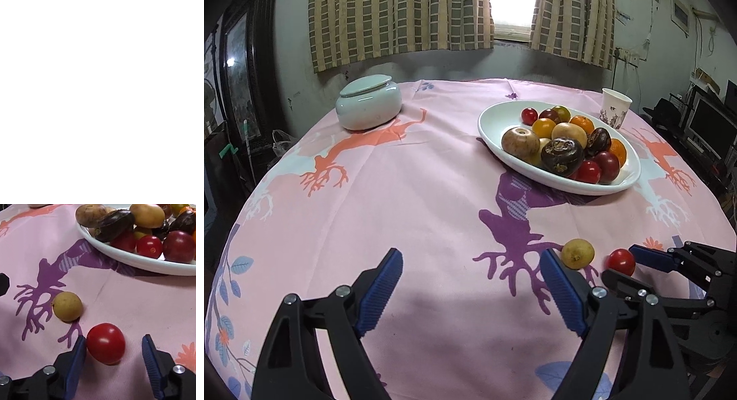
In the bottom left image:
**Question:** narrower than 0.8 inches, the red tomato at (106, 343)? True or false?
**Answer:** false

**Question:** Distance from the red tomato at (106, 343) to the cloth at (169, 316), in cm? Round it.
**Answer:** Around 7 centimeters, point to point.

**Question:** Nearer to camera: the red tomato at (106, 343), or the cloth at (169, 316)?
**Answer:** The red tomato is in front.

